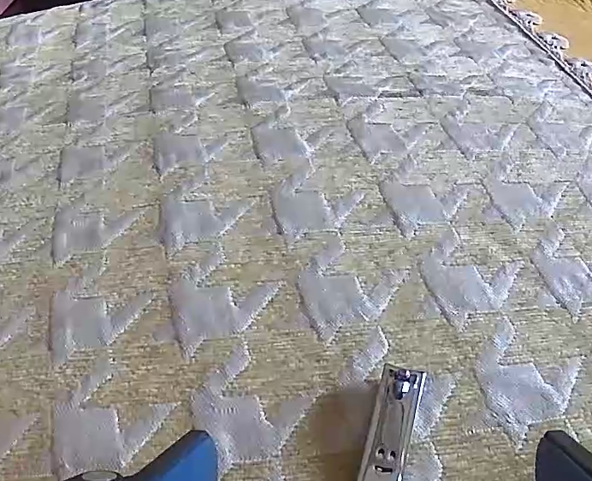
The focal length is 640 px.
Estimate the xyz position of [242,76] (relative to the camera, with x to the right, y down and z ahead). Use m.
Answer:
(-0.028, -0.083, 0.318)

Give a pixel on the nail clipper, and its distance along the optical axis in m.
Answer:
[386,459], 0.163 m

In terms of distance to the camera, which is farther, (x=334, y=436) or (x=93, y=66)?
(x=93, y=66)

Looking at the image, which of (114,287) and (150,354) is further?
(114,287)

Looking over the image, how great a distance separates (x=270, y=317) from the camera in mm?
207

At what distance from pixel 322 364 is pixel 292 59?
19.4cm

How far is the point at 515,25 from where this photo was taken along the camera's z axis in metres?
0.377

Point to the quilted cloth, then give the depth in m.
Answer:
(296, 196), 0.251 m

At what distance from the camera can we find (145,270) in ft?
0.731

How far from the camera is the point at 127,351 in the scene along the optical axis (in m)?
0.197

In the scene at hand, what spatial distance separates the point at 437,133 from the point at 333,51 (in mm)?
89

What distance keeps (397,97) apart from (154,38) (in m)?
0.149

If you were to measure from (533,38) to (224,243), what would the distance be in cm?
24.7

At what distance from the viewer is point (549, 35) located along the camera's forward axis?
1.204 ft

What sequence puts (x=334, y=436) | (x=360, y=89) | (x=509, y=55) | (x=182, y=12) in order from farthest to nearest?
(x=182, y=12)
(x=509, y=55)
(x=360, y=89)
(x=334, y=436)

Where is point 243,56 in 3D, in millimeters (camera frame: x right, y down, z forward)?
(-30, -99, 335)

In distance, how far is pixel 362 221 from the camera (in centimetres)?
24.0

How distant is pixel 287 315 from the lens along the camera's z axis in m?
0.208

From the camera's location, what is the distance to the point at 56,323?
0.674 ft
